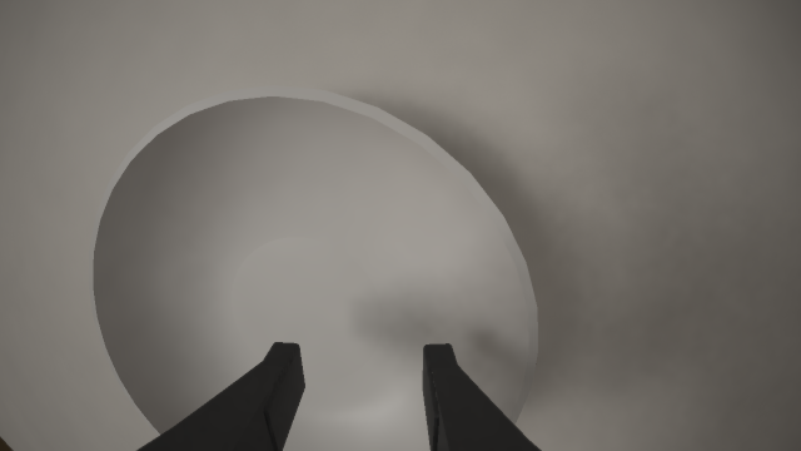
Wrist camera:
### Does the spot at column 15, row 132 appear on the left or right relative to the tool tip? Tell me briefly.
Should be left.

### Is the bowl at column 306, row 266 found on the right side of the jaws from the camera's view? (Y/N)
N.

### I need the approach-axis distance from the fingertips to the bowl at column 306, row 266. Tell me briefly.
3.8 centimeters from the fingertips.

### What's the camera's distance to the spot at column 677, row 221? Tell me briefly.
12.9 centimeters or so.

### Need to align with the spot at column 607, row 194: what's my horizontal and vertical correction? Tell me briefly.
Move 9.7 centimeters right and 4.9 centimeters up to align with the spot at column 607, row 194.

